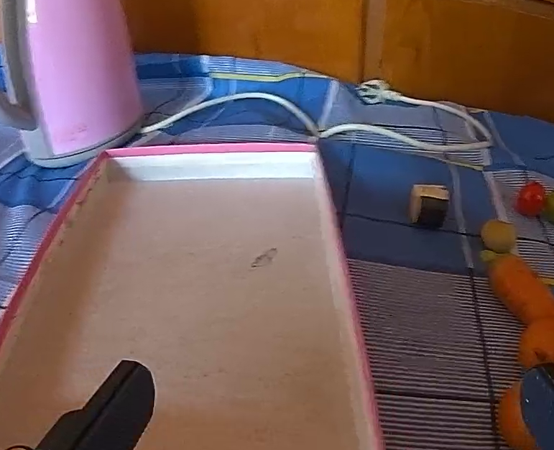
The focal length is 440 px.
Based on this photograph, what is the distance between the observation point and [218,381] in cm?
21.3

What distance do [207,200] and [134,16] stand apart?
36.6 centimetres

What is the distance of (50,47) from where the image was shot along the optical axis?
34.6cm

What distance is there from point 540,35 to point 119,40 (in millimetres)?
500

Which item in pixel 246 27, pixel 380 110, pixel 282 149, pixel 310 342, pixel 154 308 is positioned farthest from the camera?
pixel 246 27

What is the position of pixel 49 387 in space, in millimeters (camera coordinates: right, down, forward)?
(-124, 84, 203)

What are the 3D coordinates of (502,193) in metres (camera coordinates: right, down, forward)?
(0.204, -0.029, 0.364)

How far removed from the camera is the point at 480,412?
0.191m

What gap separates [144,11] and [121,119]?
0.217 meters

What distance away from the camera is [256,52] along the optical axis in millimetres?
550

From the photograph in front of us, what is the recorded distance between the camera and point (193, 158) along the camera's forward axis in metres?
0.365

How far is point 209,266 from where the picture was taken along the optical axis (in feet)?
0.936

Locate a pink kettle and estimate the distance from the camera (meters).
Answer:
(71, 43), 0.356 meters

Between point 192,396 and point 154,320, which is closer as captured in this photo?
point 192,396

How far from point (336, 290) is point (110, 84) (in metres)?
0.309

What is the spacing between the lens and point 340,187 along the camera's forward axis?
0.368 metres

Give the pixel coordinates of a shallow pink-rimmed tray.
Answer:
[340,237]

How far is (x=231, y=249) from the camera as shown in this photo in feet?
0.979
